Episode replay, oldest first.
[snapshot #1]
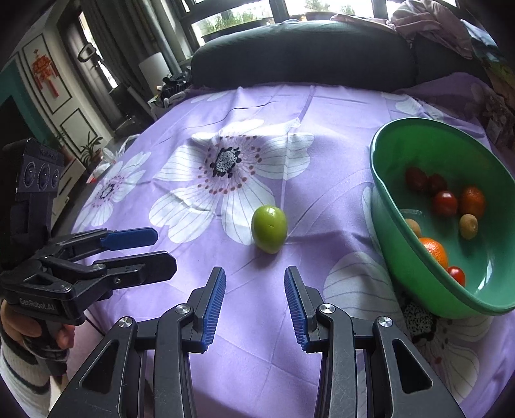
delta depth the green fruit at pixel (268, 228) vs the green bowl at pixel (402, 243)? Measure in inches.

Approximately 3.0 in

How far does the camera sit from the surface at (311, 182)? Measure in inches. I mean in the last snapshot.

Approximately 7.6 in

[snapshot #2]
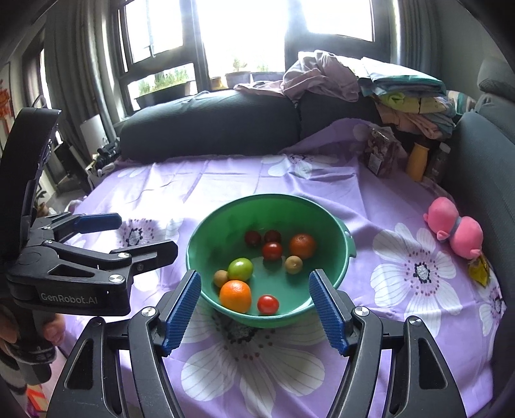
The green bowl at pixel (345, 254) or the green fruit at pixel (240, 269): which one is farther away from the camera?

The green fruit

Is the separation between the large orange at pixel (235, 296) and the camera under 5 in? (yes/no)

No

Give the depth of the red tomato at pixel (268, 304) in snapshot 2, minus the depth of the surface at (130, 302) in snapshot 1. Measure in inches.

3.3 in

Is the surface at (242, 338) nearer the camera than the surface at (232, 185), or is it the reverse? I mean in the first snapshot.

The surface at (242, 338)

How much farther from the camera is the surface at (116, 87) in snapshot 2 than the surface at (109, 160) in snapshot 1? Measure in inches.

7.1 in

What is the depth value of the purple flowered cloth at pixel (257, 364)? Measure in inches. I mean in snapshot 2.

Approximately 7.3 in

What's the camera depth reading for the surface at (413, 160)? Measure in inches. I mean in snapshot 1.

Approximately 6.8 in

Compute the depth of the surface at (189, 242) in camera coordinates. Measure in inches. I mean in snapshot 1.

Approximately 8.4 in

